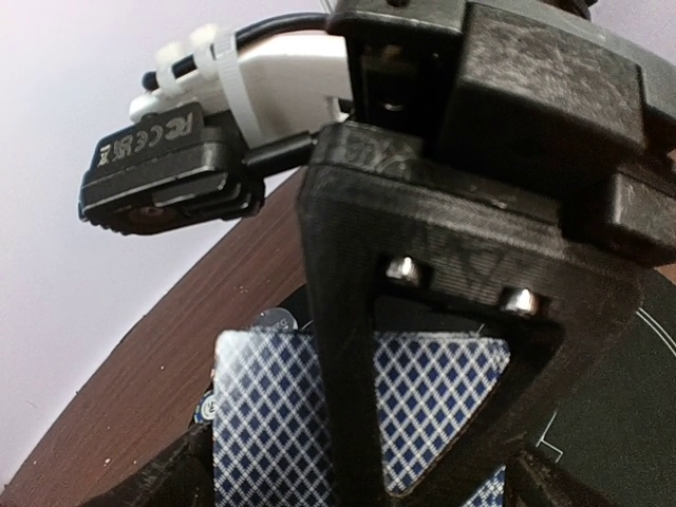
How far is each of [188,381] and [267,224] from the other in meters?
0.26

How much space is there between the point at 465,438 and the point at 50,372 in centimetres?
61.0

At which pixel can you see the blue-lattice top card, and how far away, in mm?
[264,412], 73 mm

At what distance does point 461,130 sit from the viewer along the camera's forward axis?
0.145 ft

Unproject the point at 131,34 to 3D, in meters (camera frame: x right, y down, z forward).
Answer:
(-0.317, -0.338, 0.382)

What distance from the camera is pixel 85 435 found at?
34.7cm

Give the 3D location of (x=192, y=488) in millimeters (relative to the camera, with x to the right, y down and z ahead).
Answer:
(-40, 58, 74)

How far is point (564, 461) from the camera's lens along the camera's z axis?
174 millimetres

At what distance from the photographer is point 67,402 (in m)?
0.43

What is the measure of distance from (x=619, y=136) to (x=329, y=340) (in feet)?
0.18

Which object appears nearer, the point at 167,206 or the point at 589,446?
the point at 167,206

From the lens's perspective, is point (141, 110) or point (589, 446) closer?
point (141, 110)

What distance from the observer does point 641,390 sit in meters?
0.18

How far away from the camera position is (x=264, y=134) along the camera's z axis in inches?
3.45

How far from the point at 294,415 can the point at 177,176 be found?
6.0 cm

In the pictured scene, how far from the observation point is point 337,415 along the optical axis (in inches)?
2.42

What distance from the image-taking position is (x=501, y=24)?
0.115ft

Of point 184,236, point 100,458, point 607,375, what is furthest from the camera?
point 184,236
